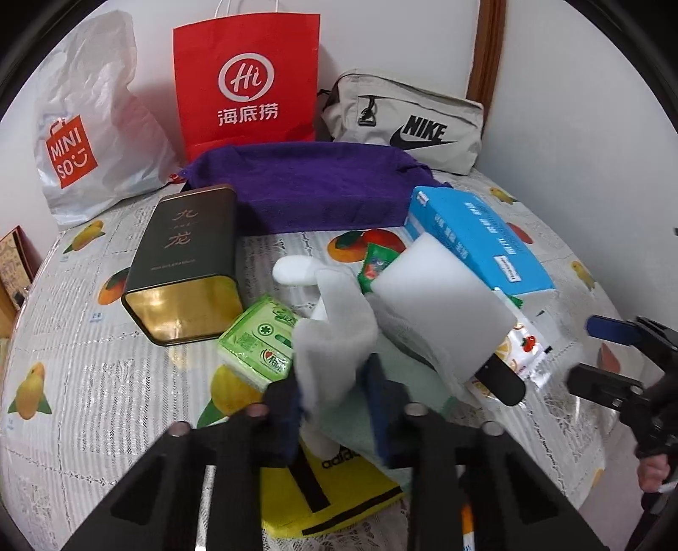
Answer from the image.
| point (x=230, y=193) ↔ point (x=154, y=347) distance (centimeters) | 14.0 |
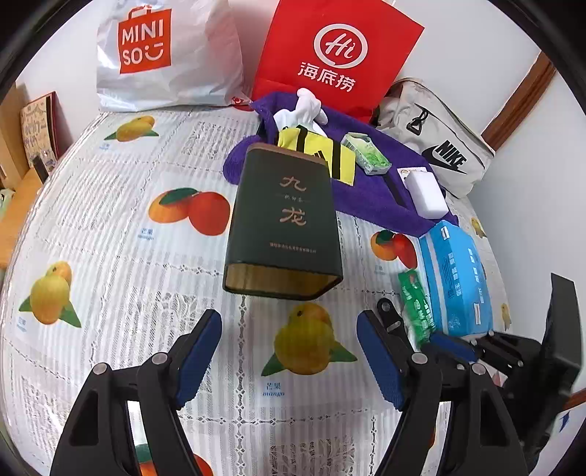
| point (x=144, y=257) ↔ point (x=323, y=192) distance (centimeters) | 16.3 |
